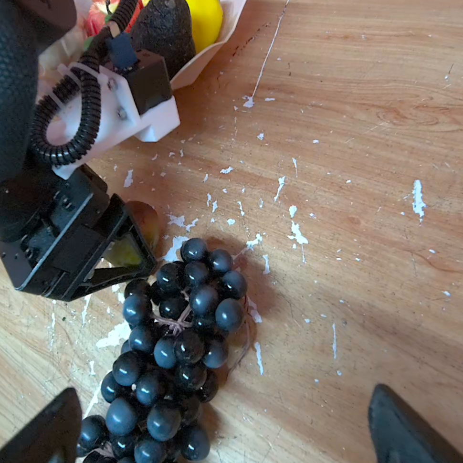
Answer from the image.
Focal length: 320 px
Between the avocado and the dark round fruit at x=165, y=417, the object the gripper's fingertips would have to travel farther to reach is the avocado.
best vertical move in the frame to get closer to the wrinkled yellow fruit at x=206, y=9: up
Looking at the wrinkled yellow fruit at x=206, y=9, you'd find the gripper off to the right in this shot.
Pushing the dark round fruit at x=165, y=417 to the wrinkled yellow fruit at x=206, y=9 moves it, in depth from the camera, farther
